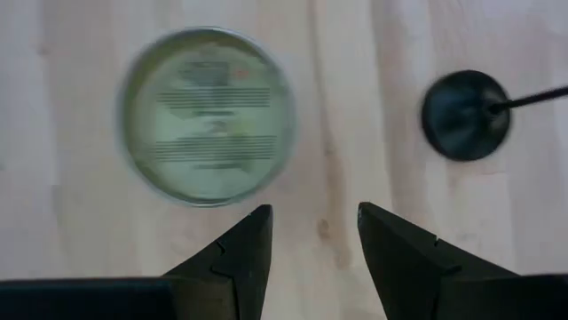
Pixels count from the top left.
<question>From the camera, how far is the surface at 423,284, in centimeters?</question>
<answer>6.4</answer>
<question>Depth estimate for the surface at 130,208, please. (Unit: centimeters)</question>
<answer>17.7</answer>
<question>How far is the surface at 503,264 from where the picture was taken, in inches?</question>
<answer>7.6</answer>
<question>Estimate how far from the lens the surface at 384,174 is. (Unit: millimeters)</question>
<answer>190</answer>
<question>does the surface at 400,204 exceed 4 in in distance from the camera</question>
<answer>Yes.</answer>
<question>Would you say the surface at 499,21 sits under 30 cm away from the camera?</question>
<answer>Yes.</answer>
